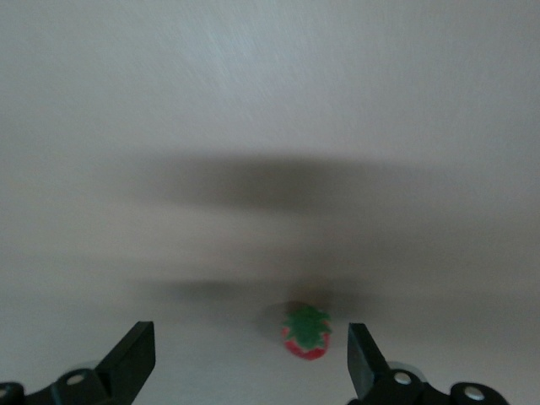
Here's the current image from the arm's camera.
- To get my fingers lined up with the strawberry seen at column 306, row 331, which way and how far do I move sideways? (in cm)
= right: 3.2
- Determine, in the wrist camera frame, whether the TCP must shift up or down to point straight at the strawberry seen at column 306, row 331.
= down
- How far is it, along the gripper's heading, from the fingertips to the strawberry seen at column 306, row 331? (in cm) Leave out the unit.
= 4.2
